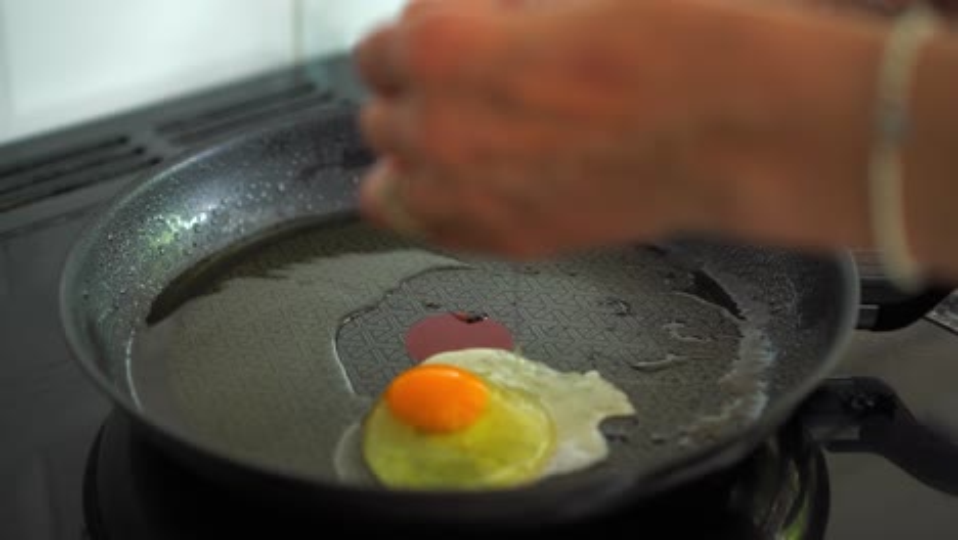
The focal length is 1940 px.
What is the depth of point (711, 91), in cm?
48.6
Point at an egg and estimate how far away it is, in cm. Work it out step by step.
Pixel: (488, 422)
Edge pixels: (363, 434), (633, 408)
Size in the image = √((633 − 363)² + (434 − 408)²) = 271 px
Physical size ≈ 9.1 cm
Depth = focal length × physical size ÷ size in the image = 1940 × 9.1 ÷ 271 = 65.1 cm
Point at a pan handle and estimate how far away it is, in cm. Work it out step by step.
Pixel: (895, 305)
Edge pixels: (858, 311), (952, 291)
Size in the image = √((952 − 858)² + (311 − 291)²) = 96 px
Physical size ≈ 3.6 cm
Depth = focal length × physical size ÷ size in the image = 1940 × 3.6 ÷ 96 = 72.8 cm
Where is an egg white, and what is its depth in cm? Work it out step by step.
Pixel: (555, 397)
Edge pixels: (443, 352), (606, 440)
Size in the image = √((606 − 443)² + (440 − 352)²) = 185 px
Physical size ≈ 6.5 cm
Depth = focal length × physical size ÷ size in the image = 1940 × 6.5 ÷ 185 = 68.2 cm
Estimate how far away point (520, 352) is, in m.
0.71
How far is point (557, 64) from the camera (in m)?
0.49
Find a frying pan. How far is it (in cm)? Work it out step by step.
Pixel: (338, 303)
Edge pixels: (62, 291), (830, 371)
Size in the image = √((830 − 62)² + (371 − 291)²) = 772 px
Physical size ≈ 28.7 cm
Depth = focal length × physical size ÷ size in the image = 1940 × 28.7 ÷ 772 = 72.1 cm
